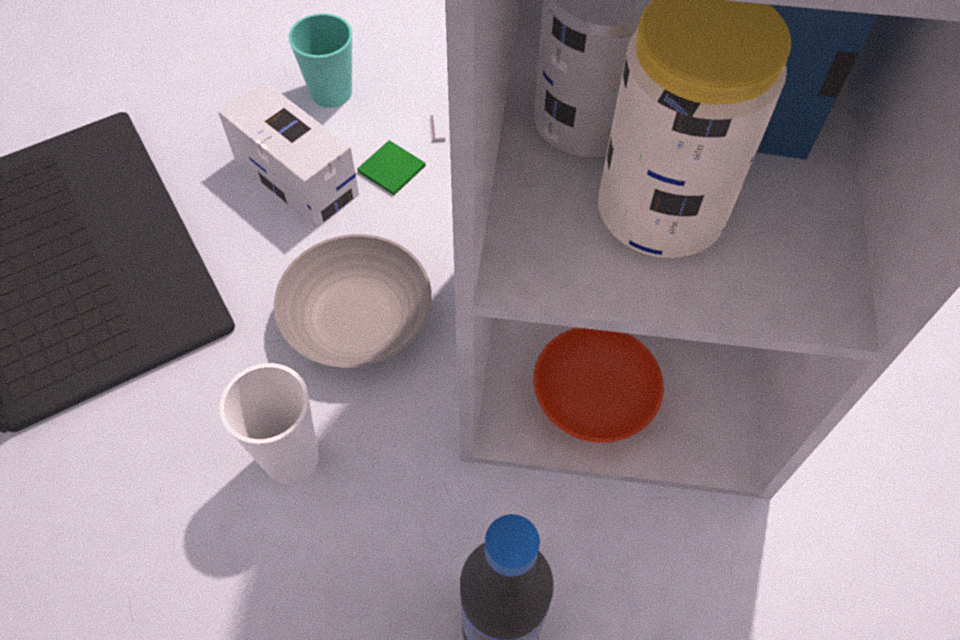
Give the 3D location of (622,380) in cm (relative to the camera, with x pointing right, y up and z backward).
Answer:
(12.6, -5.3, -76.6)

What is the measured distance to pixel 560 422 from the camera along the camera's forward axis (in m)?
0.732

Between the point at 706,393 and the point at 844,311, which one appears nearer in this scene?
the point at 844,311

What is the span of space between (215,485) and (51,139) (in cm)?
43.7

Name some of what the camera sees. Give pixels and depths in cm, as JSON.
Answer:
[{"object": "laptop", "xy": [93, 272], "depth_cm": 82.3}, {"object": "box", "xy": [290, 153], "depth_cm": 82.2}]

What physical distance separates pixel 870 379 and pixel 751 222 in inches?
4.78

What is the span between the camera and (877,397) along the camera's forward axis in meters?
0.776

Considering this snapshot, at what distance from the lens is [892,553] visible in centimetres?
70.4

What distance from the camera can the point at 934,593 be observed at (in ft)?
2.258

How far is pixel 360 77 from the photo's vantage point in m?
0.975

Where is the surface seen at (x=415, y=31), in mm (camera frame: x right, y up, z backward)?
(-75, 337, -1013)

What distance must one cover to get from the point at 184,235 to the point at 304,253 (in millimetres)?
132

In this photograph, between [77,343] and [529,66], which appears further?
[77,343]

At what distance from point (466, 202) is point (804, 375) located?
0.335 m

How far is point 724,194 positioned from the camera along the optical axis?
1.608 feet

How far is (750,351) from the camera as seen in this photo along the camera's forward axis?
0.786 meters

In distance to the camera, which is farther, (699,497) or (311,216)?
(311,216)

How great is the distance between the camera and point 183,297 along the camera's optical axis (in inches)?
31.91
